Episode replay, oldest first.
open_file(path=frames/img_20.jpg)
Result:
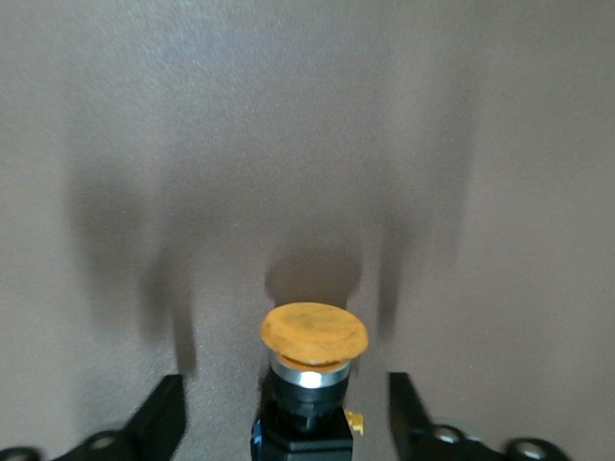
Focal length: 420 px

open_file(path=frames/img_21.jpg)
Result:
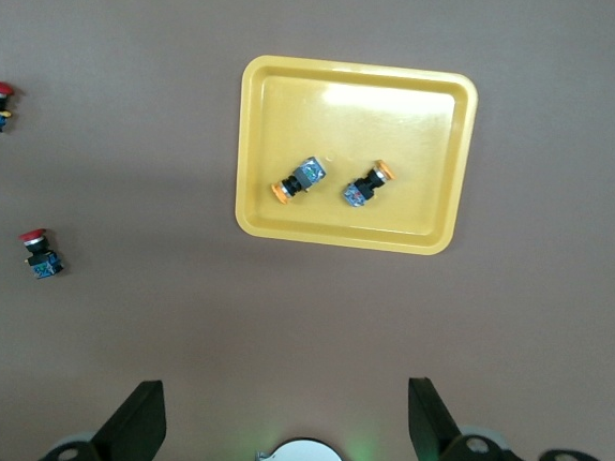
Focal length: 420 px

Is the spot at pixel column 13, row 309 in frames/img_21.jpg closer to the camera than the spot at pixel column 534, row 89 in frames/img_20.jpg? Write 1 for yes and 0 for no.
0
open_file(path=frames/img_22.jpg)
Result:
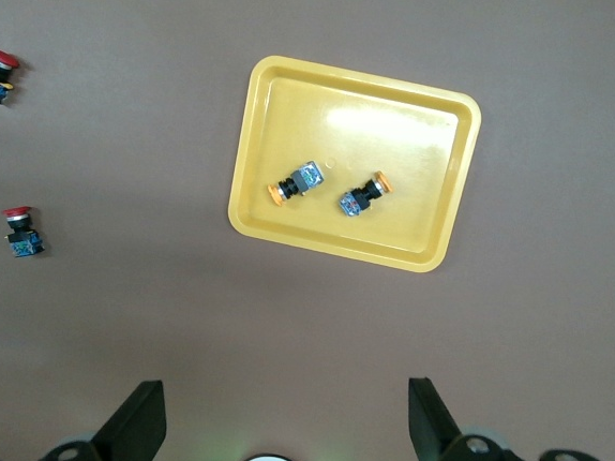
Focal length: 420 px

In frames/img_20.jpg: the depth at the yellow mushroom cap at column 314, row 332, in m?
Around 0.143 meters.
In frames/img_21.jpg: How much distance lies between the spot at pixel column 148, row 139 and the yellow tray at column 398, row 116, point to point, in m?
Around 0.387 meters.
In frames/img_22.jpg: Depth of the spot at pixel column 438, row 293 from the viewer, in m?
Around 0.647 meters.
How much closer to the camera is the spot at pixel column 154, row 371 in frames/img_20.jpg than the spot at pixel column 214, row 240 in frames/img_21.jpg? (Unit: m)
0.524 meters.
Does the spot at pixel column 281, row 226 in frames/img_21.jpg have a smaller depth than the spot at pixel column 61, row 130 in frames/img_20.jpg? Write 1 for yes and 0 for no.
0
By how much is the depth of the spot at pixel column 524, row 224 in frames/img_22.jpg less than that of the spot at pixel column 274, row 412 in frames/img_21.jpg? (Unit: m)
0.136 meters.
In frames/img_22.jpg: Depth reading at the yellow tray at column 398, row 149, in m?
Around 0.618 meters.
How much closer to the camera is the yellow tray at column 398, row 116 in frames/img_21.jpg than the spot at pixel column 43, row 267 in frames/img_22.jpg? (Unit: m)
0.094 meters.
